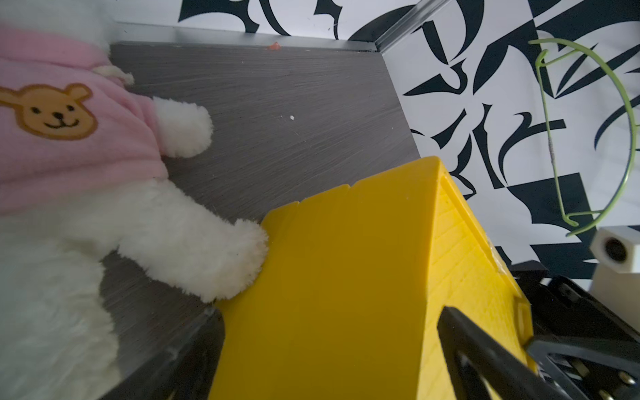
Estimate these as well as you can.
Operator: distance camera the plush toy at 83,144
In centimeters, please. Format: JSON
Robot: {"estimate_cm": 14.2}
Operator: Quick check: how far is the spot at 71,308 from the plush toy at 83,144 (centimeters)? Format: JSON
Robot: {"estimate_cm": 8.9}
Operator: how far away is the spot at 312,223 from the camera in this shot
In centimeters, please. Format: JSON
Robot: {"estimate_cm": 19.6}
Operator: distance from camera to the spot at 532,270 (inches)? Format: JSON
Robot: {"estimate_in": 9.9}
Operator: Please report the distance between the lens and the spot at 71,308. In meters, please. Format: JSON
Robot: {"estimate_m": 0.136}
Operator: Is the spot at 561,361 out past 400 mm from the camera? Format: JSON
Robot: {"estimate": false}
